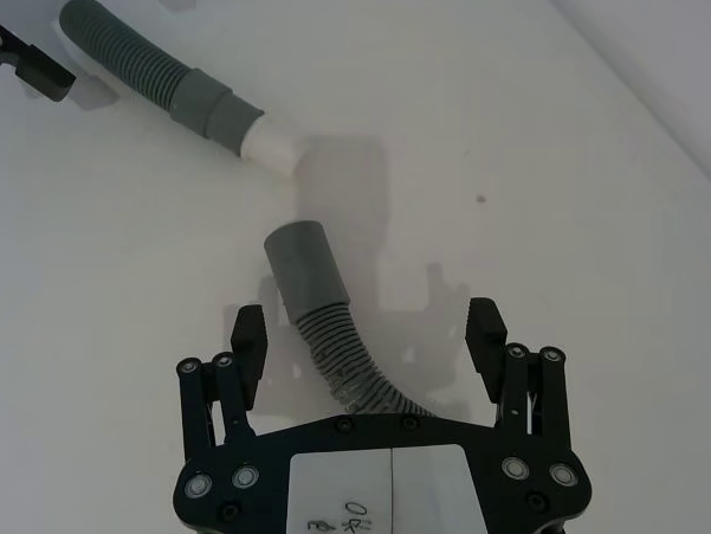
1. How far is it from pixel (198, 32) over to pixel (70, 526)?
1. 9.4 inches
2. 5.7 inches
1
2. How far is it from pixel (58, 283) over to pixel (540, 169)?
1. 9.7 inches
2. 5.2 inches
1
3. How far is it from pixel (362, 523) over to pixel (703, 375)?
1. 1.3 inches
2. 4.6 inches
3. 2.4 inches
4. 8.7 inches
4
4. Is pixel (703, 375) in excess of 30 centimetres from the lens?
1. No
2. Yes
1
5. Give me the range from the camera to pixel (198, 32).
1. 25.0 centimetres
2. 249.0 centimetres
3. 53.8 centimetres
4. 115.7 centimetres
1
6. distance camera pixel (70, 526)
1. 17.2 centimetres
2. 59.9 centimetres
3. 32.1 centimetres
1
